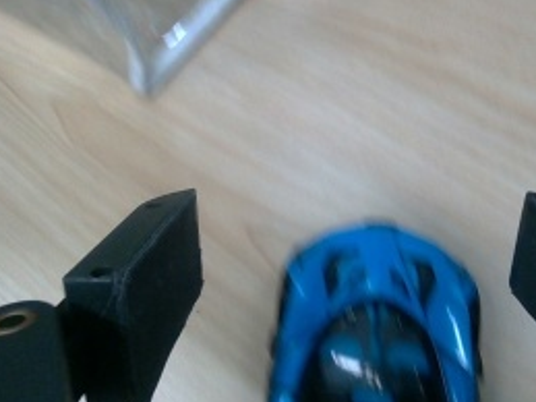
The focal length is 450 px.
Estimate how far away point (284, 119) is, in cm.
21.3
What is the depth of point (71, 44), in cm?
24.5
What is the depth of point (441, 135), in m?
0.202
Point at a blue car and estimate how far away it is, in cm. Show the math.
Pixel: (375, 340)
Endpoints: (276, 336), (477, 336)
Span in the image = 477 - 276 = 201 px
Physical span ≈ 6.4 cm
Distance = focal length × physical span / span in the image = 450 × 6.4 / 201 = 14.3 cm
